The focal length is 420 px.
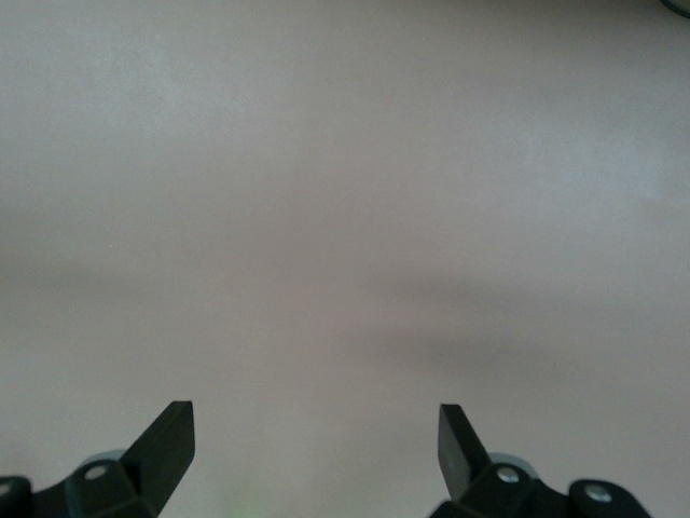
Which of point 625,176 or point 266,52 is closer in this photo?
point 266,52

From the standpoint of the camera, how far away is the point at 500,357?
23.75 inches

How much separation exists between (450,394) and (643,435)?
0.313 metres

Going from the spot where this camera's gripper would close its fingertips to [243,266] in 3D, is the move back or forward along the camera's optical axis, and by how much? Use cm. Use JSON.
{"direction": "forward", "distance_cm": 39.7}

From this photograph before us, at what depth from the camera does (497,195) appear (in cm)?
55.5

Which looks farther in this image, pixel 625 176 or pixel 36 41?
pixel 625 176

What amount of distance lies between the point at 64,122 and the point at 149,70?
0.412ft

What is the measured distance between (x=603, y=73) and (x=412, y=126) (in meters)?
0.252

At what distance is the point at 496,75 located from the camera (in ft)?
1.710

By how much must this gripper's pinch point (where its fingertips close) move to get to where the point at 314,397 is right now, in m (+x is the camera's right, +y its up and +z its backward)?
(-0.038, -0.139, -0.442)

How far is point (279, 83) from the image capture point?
51.4cm

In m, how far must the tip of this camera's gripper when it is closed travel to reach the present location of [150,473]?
0.065

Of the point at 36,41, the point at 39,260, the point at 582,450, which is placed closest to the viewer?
the point at 36,41

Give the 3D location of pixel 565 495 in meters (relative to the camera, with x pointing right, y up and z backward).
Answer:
(0.054, -0.059, -0.103)

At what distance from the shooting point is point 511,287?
22.92 inches

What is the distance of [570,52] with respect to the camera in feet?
1.701

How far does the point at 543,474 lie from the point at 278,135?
2.104 ft

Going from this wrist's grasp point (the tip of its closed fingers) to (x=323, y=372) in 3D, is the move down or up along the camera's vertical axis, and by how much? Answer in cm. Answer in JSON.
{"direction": "down", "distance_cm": 10.1}

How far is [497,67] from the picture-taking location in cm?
51.9

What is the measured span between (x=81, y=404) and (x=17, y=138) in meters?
0.367

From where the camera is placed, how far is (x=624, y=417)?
628mm

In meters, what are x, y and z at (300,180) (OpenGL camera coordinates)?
(-0.061, 0.103, -0.540)

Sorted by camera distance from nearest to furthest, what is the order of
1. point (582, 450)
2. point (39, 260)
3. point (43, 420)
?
1. point (39, 260)
2. point (43, 420)
3. point (582, 450)

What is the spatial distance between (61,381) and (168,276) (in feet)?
0.731

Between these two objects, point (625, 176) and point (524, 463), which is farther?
point (524, 463)

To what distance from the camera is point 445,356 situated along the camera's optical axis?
600 millimetres

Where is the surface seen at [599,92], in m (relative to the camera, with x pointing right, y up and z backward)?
(0.324, 0.216, -0.530)
